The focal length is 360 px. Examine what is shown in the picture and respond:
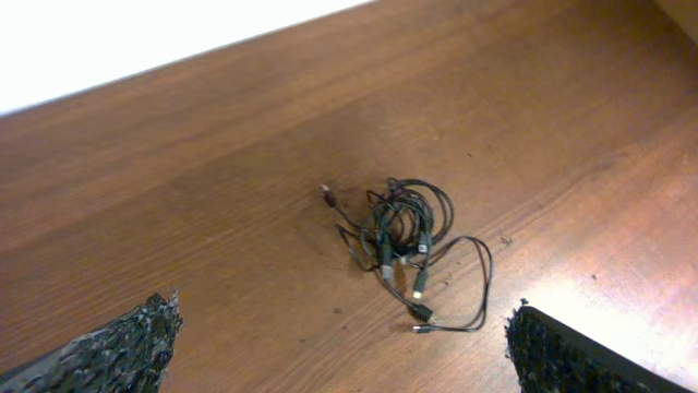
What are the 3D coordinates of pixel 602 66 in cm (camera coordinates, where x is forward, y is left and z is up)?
(62.7, -45.2, 23.4)

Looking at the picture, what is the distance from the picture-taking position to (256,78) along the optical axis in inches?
18.35

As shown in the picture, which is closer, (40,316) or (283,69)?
(40,316)

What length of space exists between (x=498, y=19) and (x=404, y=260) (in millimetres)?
472

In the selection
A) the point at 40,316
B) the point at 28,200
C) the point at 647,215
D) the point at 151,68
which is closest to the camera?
the point at 40,316

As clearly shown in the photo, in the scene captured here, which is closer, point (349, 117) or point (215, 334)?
point (215, 334)

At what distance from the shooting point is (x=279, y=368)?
0.35 m

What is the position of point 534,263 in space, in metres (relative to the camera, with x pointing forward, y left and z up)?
(0.458, -0.241, -0.086)

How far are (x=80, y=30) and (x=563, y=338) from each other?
1.544 feet

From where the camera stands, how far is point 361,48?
1.710 ft

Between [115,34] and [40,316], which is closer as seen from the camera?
[40,316]

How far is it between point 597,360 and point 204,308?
1.178 ft

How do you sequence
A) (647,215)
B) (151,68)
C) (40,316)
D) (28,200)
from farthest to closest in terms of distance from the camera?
(647,215), (151,68), (28,200), (40,316)

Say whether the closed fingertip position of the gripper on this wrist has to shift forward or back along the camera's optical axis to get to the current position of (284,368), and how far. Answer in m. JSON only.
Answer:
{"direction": "forward", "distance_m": 0.259}

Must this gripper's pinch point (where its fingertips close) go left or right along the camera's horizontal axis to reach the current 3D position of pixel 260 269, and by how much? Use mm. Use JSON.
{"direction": "left", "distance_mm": 96}

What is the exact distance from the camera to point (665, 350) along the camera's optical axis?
1.495 ft

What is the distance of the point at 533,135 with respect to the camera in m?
0.53

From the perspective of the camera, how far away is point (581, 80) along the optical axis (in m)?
0.60

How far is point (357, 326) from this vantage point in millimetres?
384

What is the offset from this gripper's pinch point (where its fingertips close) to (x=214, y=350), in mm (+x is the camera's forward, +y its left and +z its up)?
(252, 133, -118)

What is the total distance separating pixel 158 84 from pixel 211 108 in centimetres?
7.0

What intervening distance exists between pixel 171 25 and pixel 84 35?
0.288ft

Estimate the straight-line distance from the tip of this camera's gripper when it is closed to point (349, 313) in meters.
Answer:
0.31

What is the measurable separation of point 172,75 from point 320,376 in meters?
0.39

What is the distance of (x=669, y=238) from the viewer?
1.711ft

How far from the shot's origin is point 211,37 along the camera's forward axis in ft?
1.49

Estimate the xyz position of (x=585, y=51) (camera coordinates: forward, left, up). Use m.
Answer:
(0.631, -0.424, 0.261)
